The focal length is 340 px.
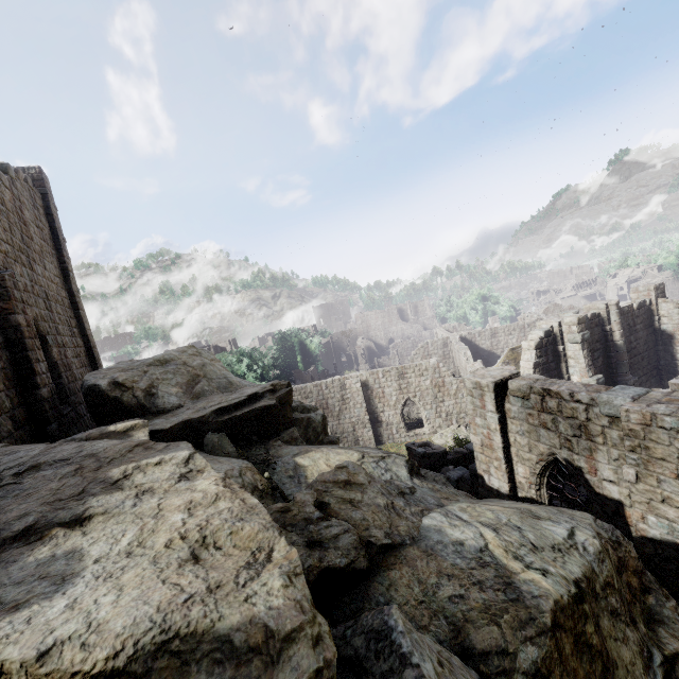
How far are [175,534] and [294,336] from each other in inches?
2082

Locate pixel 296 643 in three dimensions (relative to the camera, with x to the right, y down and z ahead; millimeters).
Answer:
(-261, 1847, 2062)

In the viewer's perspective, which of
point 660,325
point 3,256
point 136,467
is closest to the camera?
point 136,467

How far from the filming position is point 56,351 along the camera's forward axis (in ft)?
41.2

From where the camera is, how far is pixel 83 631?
6.95 ft

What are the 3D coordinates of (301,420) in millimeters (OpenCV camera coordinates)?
(-1558, 3358, 14047)

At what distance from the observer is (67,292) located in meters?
16.6

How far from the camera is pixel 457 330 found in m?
46.1

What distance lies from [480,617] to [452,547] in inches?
40.9

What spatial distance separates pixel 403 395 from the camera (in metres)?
28.5

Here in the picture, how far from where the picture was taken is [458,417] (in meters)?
28.0

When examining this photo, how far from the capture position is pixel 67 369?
13141mm

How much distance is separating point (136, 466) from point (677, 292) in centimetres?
10702

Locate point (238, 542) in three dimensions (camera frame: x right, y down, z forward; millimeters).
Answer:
(-894, 1793, 2996)

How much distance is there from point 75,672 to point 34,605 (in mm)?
843

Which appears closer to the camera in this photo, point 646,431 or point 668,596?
point 668,596

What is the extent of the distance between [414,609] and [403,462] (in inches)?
182

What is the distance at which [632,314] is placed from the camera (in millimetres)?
21578

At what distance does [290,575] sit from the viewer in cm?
253

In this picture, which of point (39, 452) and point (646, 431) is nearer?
point (39, 452)

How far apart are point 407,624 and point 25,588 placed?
315cm

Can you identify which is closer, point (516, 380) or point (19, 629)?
point (19, 629)

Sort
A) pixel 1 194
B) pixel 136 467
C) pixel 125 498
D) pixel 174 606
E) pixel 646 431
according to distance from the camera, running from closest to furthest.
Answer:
pixel 174 606 → pixel 125 498 → pixel 136 467 → pixel 646 431 → pixel 1 194
